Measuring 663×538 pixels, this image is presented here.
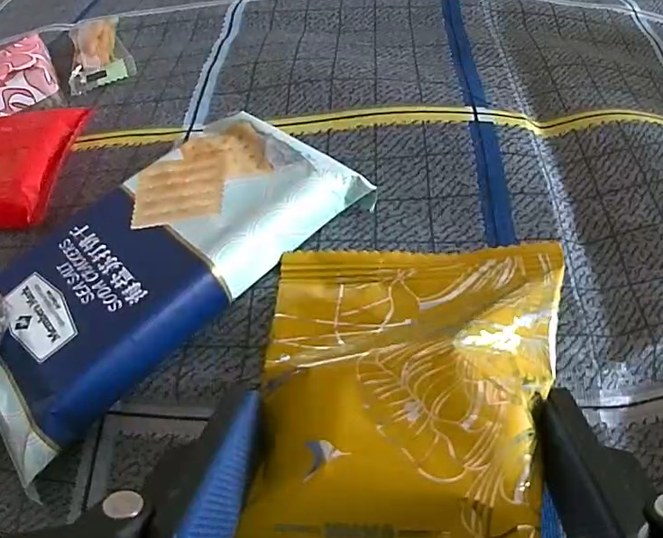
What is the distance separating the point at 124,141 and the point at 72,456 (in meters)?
0.121

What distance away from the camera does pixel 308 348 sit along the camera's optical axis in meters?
0.126

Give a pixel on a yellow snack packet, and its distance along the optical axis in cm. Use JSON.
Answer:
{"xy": [415, 439], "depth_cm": 9.9}

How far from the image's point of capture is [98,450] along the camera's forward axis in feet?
0.413

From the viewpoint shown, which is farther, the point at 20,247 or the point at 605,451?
the point at 20,247

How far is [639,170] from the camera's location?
0.159 metres

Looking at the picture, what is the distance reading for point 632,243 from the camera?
14.3cm

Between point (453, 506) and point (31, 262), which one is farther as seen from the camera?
point (31, 262)

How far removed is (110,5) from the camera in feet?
0.929

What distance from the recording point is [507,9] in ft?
0.789

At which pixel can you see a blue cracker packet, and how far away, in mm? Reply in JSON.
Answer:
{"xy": [153, 286], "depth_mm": 135}

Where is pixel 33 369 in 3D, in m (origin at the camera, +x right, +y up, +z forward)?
(-0.075, -0.025, 0.123)

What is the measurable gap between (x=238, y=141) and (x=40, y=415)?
0.098 metres

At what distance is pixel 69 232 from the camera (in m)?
0.149

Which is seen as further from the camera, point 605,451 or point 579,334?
point 579,334

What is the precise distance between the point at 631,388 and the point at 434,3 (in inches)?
8.13

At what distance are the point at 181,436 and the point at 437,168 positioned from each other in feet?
0.362

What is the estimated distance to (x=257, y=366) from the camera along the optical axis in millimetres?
136

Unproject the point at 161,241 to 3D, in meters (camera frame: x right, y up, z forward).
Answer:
(-0.046, 0.007, 0.144)
